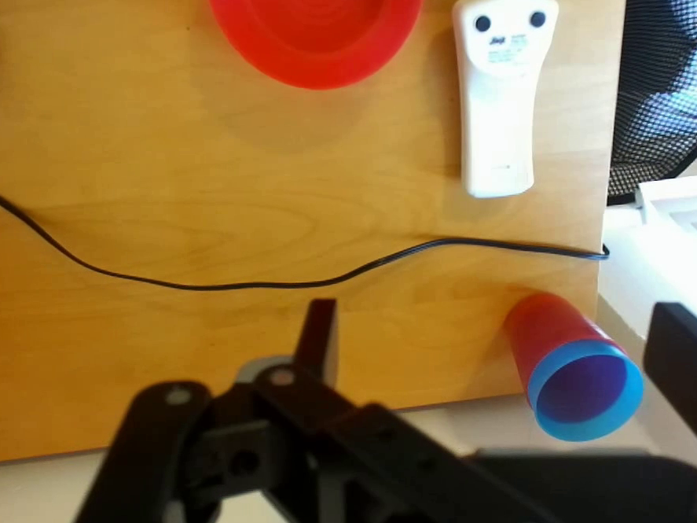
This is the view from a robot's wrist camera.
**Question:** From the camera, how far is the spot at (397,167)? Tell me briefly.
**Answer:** Somewhere near 16.5 inches.

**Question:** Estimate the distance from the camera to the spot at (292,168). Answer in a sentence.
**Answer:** I'd say 16.4 inches.

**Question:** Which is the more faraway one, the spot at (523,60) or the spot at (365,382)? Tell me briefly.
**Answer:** Probably the spot at (365,382).

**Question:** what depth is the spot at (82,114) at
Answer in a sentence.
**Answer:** That's 15.5 inches.

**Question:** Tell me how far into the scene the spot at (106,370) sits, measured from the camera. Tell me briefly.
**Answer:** Roughly 19.1 inches.

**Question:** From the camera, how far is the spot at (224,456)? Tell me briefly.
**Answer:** Estimated at 4.4 inches.

